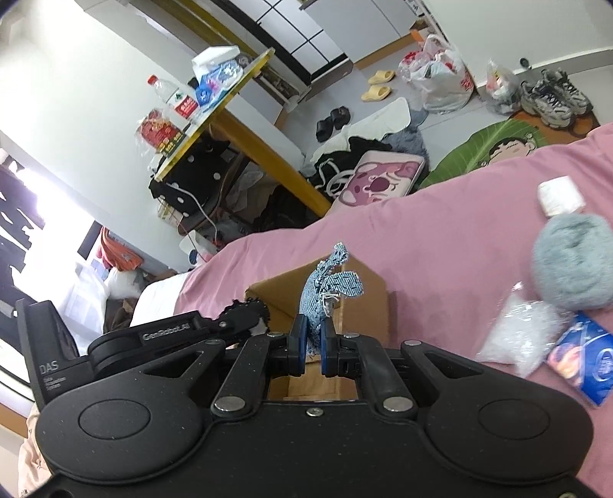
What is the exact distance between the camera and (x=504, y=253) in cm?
24.0

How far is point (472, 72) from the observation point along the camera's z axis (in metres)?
0.88

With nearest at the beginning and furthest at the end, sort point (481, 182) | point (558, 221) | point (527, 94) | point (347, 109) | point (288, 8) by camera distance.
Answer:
point (558, 221)
point (481, 182)
point (527, 94)
point (347, 109)
point (288, 8)

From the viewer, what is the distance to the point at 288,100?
2.68 meters

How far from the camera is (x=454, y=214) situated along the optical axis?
0.30 metres

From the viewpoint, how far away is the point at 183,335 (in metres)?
0.15

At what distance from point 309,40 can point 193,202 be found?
2182 millimetres

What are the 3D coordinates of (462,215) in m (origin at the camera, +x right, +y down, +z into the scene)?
(0.170, -0.042, 0.296)

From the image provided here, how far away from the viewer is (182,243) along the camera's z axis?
130.5 cm

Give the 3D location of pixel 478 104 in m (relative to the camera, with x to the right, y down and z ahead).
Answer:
(0.698, -0.630, 0.956)

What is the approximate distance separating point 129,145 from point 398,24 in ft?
6.67

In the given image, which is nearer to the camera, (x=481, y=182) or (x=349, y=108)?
(x=481, y=182)

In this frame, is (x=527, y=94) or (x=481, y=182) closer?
(x=481, y=182)

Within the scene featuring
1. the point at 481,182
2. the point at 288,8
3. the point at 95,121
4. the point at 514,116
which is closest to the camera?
the point at 481,182

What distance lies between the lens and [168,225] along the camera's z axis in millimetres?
1436

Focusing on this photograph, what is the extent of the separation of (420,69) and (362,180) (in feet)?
1.86

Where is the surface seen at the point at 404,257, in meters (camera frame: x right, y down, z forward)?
(0.106, 0.007, 0.327)

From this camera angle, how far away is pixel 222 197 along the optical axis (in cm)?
121.5

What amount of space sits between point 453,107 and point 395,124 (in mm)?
326

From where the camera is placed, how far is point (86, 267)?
1.93 meters

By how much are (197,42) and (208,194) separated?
220.7cm

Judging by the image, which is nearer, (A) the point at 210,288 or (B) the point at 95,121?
(A) the point at 210,288

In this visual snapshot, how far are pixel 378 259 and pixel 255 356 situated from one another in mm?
290
